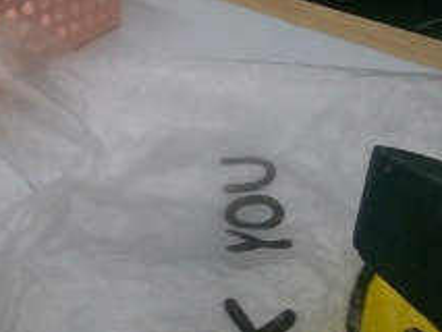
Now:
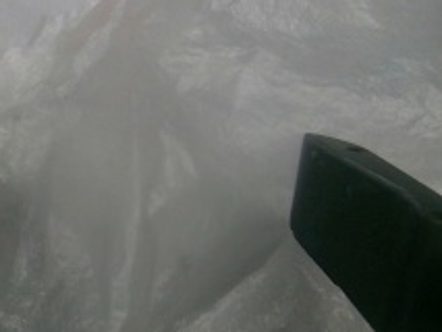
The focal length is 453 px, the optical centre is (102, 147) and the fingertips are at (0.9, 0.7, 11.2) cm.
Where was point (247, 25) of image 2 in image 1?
[91, 235]
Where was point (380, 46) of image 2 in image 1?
[169, 245]
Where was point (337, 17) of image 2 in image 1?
[147, 229]
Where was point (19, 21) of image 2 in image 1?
out of view
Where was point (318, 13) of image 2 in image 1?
[136, 227]
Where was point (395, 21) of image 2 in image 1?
[180, 230]
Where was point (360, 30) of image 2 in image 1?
[159, 236]
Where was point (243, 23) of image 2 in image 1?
[89, 234]
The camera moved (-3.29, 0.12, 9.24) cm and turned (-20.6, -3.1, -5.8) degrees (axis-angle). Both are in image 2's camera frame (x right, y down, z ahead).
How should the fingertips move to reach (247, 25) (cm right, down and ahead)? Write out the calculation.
In image 1: (91, 235)
Lens distortion: small
With the camera's turn undone = (91, 235) rotated by (20.6, 3.1, 5.8) degrees = (115, 70)
Disparity in x = 115 - 247 = -132 px
Pixels from centre = 115 - 102 = 13 px
Depth = (focal length × move right - pixels from centre × move ahead) / disparity = (453 × (-3.29) - 13 × 9.24) / (-132) = (-1490.37 - 120.12) / (-132) = -1610.49 / (-132) = 12.2 cm
Right of the camera = (x - centre x) × depth / focal length = (247 - 102) × 12.2 / 453 = 3.9 cm
Down from the camera = (y - centre y) × depth / focal length = (25 - 147) × 12.2 / 453 = -3.3 cm
From the fingertips = (right, down, depth) - fingertips = (3.9, -3.3, 12.2) - (0.9, 0.7, 11.2) = (3.0, -4.0, 1.0) cm
Is that point where the fingertips would close? no
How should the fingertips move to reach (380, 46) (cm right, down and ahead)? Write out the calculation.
In image 1: (169, 245)
Lens distortion: small
With the camera's turn undone = (169, 245) rotated by (20.6, 3.1, 5.8) degrees = (191, 88)
Disparity in x = 191 - 380 = -189 px
Pixels from centre = 191 - 102 = 89 px
Depth = (focal length × move right - pixels from centre × move ahead) / disparity = (453 × (-3.29) - 89 × 9.24) / (-189) = (-1490.37 - 822.36) / (-189) = -2312.73 / (-189) = 12.2 cm
Right of the camera = (x - centre x) × depth / focal length = (380 - 102) × 12.2 / 453 = 7.5 cm
Down from the camera = (y - centre y) × depth / focal length = (46 - 147) × 12.2 / 453 = -2.7 cm
From the fingertips = (right, down, depth) - fingertips = (7.5, -2.7, 12.2) - (0.9, 0.7, 11.2) = (6.6, -3.4, 1.0) cm
Is that point where the fingertips would close? no
